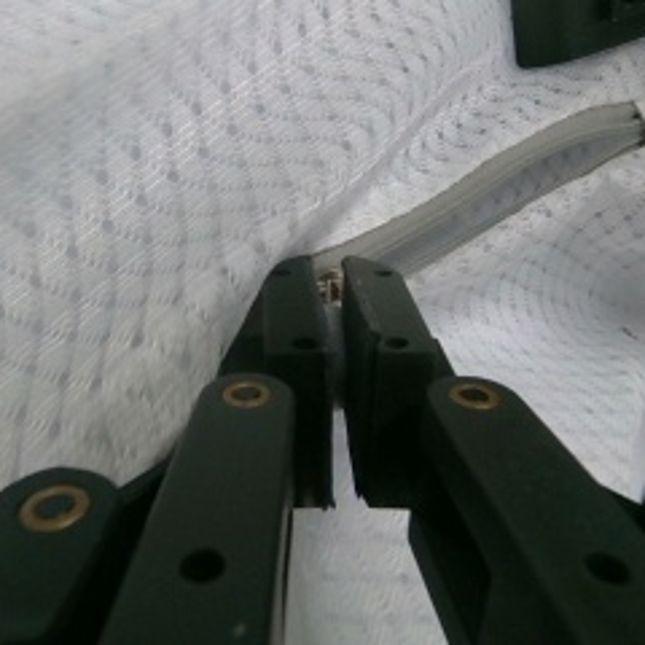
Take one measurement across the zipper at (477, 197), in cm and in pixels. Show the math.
Real size: about 1.5 cm
Edges: (465, 175), (493, 227)
Size in pixels = sqrt((493 - 465)^2 + (227 - 175)^2) = 59 px
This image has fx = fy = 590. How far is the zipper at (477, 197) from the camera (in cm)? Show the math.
Depth = focal length * real size / size in pixels = 590 * 1.5 / 59 = 15.0 cm
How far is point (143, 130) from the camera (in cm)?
11.4
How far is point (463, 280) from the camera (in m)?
0.143
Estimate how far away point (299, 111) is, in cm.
13.3
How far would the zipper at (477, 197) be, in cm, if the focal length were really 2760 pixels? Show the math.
Depth = focal length * real size / size in pixels = 2760 * 1.5 / 59 = 70.2 cm
